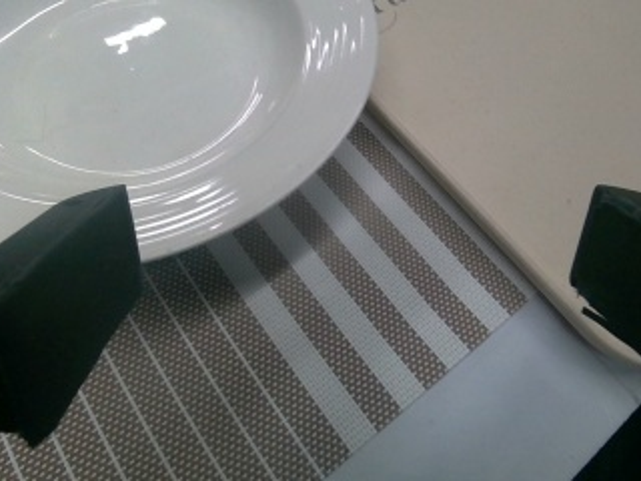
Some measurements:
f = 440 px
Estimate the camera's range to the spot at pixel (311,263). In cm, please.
Looks like 17 cm.
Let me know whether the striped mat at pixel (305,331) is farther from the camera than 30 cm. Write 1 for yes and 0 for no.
0
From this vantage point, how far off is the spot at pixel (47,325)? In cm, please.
6 cm from the camera.
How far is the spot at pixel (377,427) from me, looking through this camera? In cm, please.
Around 15 cm.
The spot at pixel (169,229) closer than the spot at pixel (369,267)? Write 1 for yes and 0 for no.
1
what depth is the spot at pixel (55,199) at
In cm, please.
Close to 16 cm.
